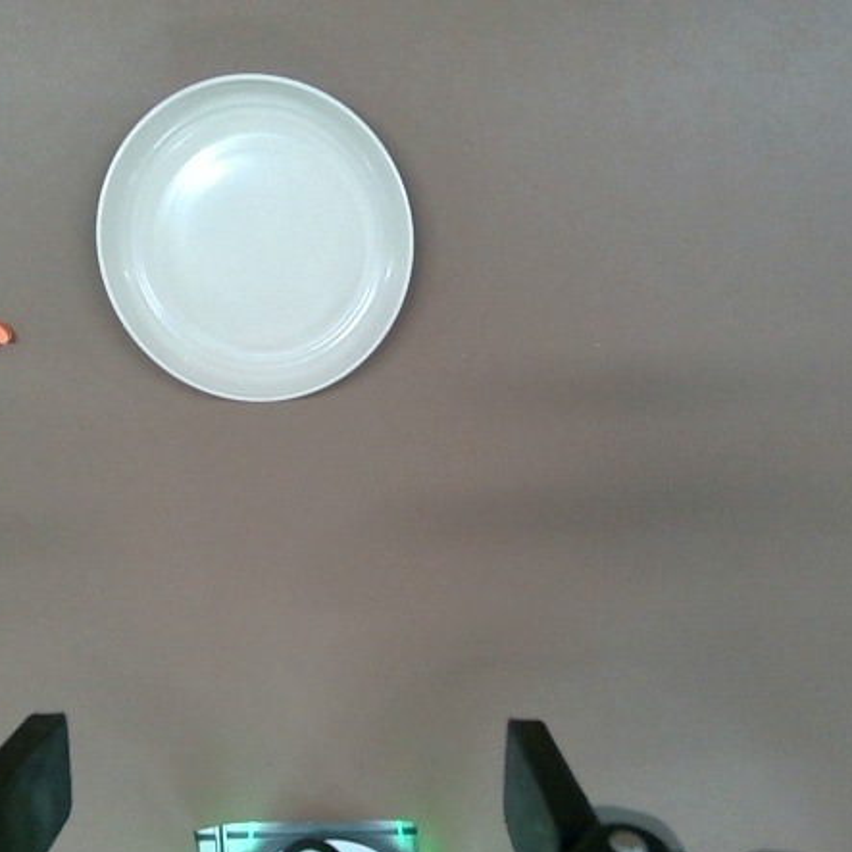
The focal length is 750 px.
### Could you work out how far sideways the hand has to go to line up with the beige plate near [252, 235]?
4.5 centimeters to the left

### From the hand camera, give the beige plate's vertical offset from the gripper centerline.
17.0 centimeters up

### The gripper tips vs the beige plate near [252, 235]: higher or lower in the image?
lower

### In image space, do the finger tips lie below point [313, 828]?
no

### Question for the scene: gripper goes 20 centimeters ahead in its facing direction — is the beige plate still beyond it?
yes

